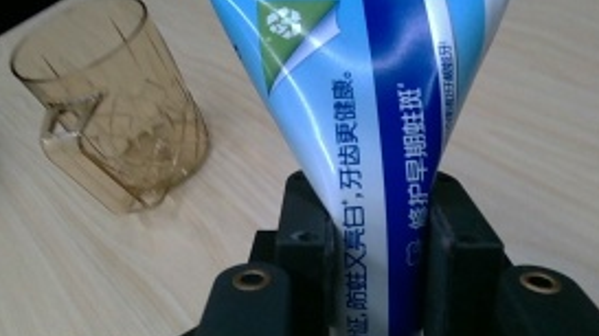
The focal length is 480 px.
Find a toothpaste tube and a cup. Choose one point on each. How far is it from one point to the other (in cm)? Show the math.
Toothpaste tube: at (358, 9), depth: about 8.0 cm
Cup: at (123, 128), depth: about 25.6 cm
Gap in the image plane: about 11.3 cm
Depth gap = 25.6 - 8.0 = 17.6 cm
Total distance = sqrt(gap in the image plane^2 + depth gap^2) = sqrt(11.3^2 + 17.6^2) = 20.9 cm
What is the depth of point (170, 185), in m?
0.30
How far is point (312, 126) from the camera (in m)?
0.08
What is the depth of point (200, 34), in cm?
41.9
